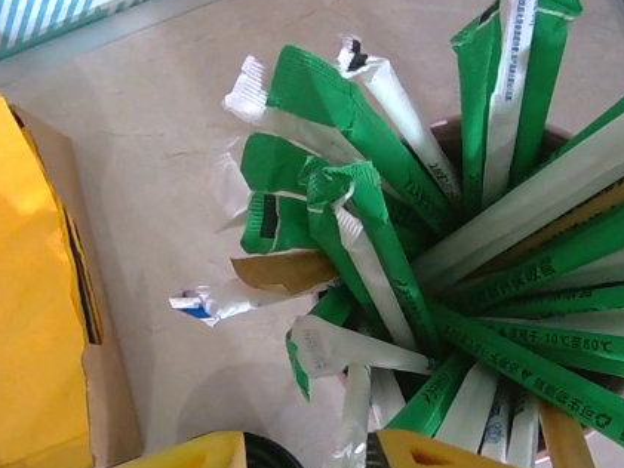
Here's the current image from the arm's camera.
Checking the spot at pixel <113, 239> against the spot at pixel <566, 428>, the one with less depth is the spot at pixel <566, 428>.
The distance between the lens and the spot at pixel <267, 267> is 136 millimeters.
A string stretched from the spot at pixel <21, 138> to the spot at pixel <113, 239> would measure 78 millimeters.
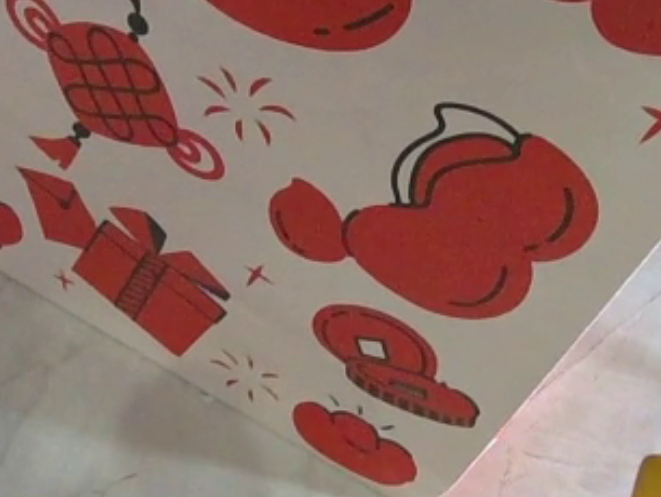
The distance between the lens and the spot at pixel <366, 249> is 204 millimeters.
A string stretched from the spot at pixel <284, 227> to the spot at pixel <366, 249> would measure 22 millimeters.
